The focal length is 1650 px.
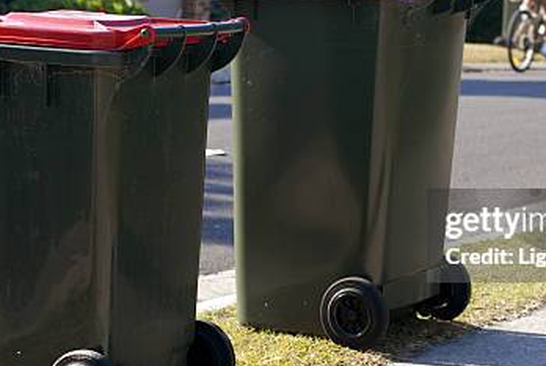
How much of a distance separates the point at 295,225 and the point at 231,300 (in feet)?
3.53

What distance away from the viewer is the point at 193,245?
5870 millimetres

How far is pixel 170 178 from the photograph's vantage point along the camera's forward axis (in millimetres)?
5701

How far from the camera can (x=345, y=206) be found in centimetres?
661

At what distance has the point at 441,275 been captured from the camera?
23.2ft

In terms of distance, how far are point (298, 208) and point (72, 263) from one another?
1.45 m

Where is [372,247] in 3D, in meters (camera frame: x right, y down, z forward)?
(0.40, 0.26, 6.63)

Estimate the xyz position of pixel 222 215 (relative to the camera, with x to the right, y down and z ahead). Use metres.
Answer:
(-0.31, 0.20, 10.25)

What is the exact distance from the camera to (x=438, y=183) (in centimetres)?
698

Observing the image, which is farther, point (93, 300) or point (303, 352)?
point (303, 352)

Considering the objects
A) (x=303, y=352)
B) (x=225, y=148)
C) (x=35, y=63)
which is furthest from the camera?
(x=225, y=148)

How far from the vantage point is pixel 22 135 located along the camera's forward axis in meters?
5.49

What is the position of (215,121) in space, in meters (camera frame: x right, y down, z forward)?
(-0.52, -0.55, 14.96)

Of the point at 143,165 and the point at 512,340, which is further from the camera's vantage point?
the point at 512,340

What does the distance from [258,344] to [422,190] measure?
94 cm

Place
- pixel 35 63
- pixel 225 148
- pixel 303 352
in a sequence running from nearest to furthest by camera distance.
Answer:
pixel 35 63 → pixel 303 352 → pixel 225 148

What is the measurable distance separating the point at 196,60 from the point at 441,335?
1936 mm

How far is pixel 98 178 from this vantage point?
17.7ft

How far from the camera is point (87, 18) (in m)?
5.55

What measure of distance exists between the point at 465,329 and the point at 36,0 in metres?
16.5

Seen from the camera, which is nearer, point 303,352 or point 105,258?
point 105,258

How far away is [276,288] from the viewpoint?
22.3 ft

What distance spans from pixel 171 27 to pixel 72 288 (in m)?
0.93
